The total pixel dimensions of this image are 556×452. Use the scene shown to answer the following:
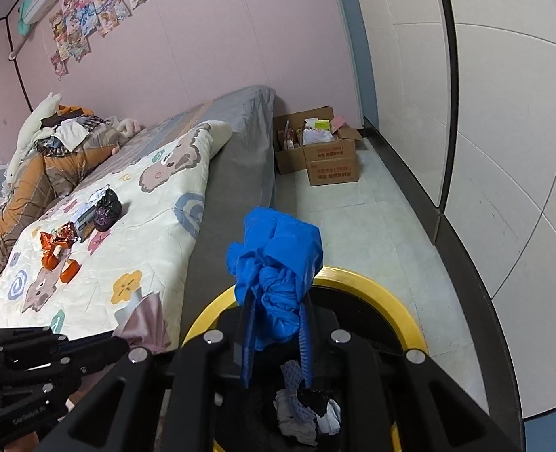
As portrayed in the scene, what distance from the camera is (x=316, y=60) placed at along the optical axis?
1.377 metres

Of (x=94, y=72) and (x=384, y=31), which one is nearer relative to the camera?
(x=384, y=31)

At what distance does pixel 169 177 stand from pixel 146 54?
160.0cm

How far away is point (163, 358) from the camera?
70 mm

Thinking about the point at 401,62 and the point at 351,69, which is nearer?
the point at 401,62

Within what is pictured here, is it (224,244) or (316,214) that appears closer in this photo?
(224,244)

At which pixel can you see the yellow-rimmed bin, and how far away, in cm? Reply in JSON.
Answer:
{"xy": [383, 291], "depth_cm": 25.6}

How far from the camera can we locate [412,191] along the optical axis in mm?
1026

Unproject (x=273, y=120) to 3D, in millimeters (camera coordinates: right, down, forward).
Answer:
(-30, -740, 1633)

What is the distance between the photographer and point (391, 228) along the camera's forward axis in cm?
103.2

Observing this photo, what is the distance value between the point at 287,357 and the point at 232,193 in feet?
1.324

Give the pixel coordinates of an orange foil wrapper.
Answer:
[46,240]

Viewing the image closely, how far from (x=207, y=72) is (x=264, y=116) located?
70.0 cm

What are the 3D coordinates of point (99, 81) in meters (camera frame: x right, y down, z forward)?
(-1.468, -1.186, 1.373)

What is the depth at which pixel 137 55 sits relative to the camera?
129.4 cm

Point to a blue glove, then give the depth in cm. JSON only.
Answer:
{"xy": [278, 267], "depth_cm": 10.6}

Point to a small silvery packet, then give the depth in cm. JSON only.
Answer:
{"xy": [86, 216], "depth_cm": 43.9}

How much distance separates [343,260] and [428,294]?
0.374 metres

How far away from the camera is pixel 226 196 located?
22.84 inches

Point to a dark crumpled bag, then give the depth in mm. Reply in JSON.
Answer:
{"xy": [108, 208], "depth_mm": 428}

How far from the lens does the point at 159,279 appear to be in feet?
0.950

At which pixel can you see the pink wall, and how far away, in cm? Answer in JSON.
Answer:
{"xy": [217, 44], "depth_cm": 130.6}

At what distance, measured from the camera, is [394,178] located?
49.35 inches
